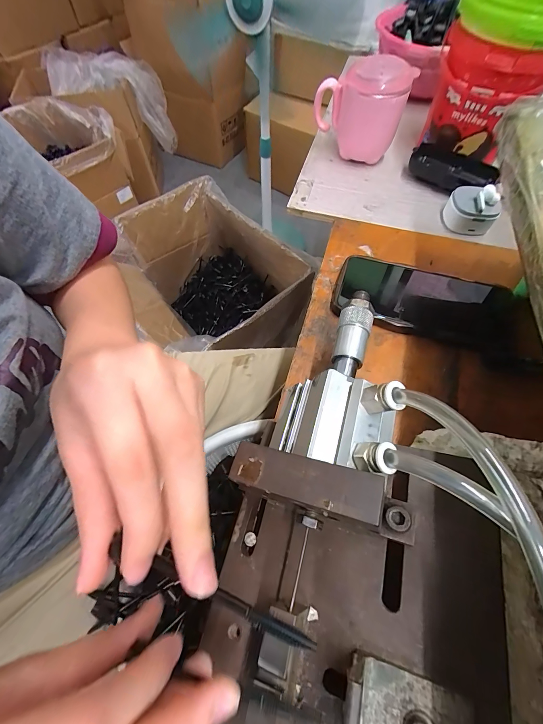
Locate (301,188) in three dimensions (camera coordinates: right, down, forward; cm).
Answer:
(4.0, -23.3, 40.6)

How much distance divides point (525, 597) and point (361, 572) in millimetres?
82

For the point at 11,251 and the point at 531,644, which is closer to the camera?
the point at 531,644

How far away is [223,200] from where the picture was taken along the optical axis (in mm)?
839

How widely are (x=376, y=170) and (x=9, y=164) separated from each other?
415mm

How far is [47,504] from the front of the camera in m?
0.279

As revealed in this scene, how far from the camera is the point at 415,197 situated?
1.277 ft

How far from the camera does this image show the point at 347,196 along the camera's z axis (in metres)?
0.395

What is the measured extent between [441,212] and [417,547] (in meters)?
0.375

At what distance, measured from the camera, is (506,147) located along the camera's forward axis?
0.727 feet

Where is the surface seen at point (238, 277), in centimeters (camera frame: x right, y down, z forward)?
(-10.6, -27.1, 96.5)

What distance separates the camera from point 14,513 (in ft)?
0.789

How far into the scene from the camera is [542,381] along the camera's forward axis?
254 millimetres

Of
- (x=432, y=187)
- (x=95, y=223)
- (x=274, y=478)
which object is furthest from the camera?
(x=432, y=187)

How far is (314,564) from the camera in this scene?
0.175m

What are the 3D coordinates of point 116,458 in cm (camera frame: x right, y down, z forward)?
(-5.8, 3.6, 11.3)

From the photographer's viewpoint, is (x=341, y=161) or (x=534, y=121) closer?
(x=534, y=121)

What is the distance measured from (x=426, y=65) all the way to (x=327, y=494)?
0.642 meters

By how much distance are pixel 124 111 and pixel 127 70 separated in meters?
0.158

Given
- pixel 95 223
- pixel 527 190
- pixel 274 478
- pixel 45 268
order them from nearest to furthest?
pixel 274 478 < pixel 527 190 < pixel 45 268 < pixel 95 223

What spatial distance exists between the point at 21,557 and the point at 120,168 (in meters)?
1.215

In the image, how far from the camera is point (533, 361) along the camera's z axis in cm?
25.8

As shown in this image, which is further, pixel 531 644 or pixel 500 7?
pixel 500 7
